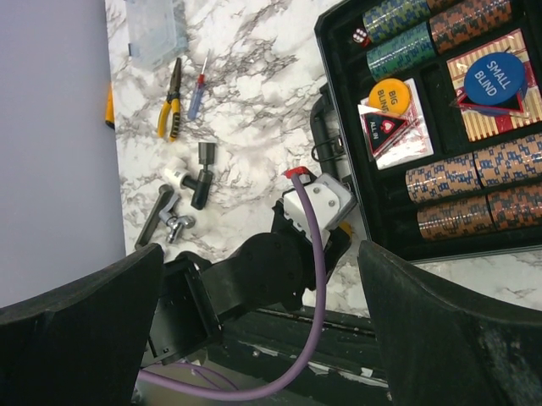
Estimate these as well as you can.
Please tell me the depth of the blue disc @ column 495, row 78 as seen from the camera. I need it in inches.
Roughly 12.2 in from the viewpoint.
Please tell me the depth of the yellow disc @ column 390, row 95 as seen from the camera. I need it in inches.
Roughly 15.1 in from the viewpoint.
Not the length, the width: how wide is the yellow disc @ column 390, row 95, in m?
The yellow disc @ column 390, row 95: about 0.046 m.
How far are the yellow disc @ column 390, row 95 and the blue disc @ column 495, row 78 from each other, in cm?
roughly 10.5 cm
